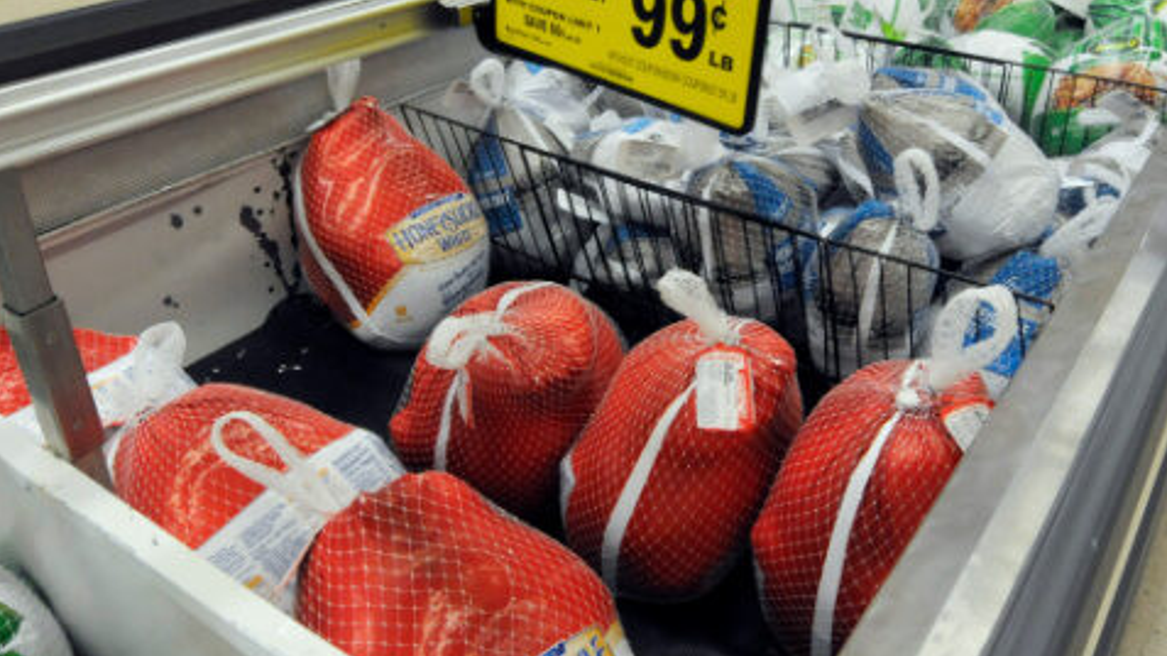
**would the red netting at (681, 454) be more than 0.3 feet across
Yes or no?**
Yes.

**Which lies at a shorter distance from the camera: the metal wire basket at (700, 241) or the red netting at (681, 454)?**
The red netting.

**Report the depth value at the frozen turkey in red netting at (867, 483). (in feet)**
3.8 feet.

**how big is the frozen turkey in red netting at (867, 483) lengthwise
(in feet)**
1.3 feet.

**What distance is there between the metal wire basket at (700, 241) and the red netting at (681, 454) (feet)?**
1.2 feet.

